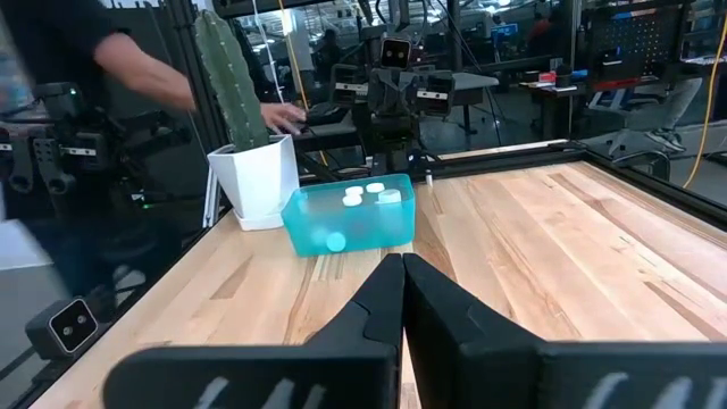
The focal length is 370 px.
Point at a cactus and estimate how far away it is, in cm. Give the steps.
Pixel: (223, 60)
Endpoints: (211, 86), (247, 72)
Span in pixels = sqrt((247 - 211)**2 + (86 - 72)**2) = 39 px
True span ~ 6.1 cm
Depth = focal length * true span / span in pixels = 370 * 6.1 / 39 = 57.9 cm
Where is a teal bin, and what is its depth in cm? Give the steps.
Pixel: (334, 225)
Endpoints: (285, 225), (415, 207)
Span in pixels = sqrt((415 - 285)**2 + (225 - 207)**2) = 131 px
True span ~ 17.3 cm
Depth = focal length * true span / span in pixels = 370 * 17.3 / 131 = 48.9 cm
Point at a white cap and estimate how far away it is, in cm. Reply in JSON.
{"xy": [375, 188], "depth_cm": 56.4}
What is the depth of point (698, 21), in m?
1.981
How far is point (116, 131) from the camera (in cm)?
77.4
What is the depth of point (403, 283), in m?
0.084
